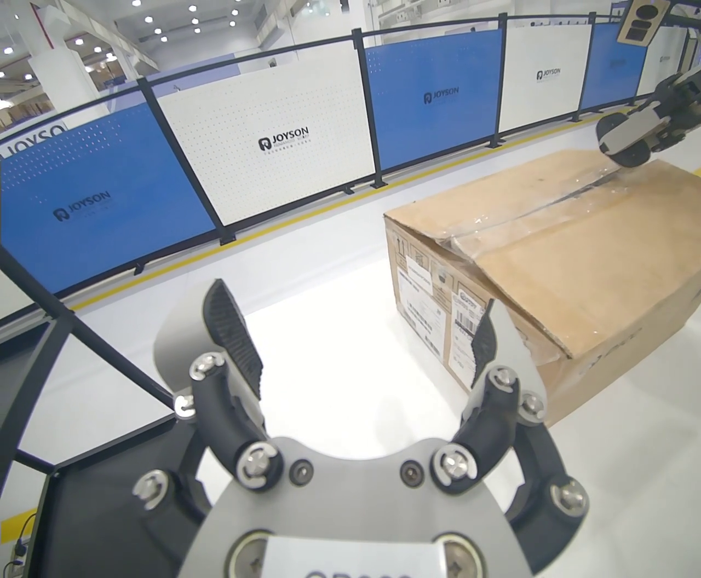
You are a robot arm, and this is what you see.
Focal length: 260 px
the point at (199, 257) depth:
216 cm
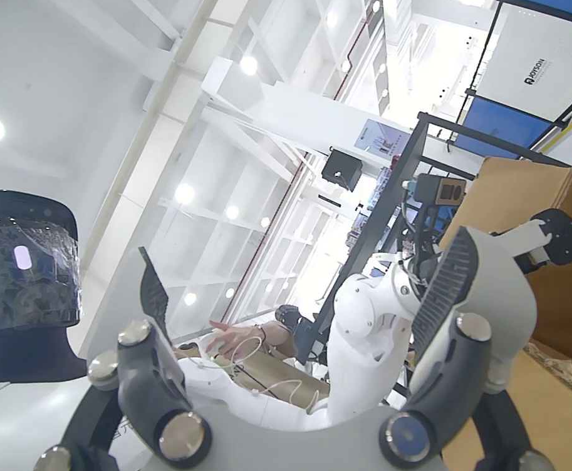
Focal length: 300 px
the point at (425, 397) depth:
6 cm
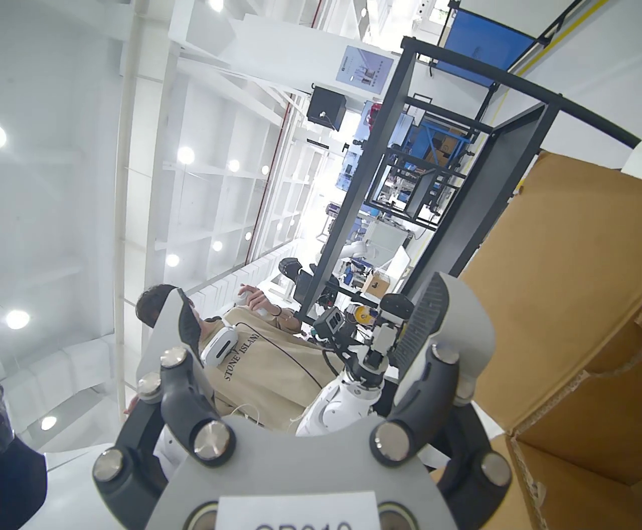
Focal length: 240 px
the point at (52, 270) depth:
288 cm
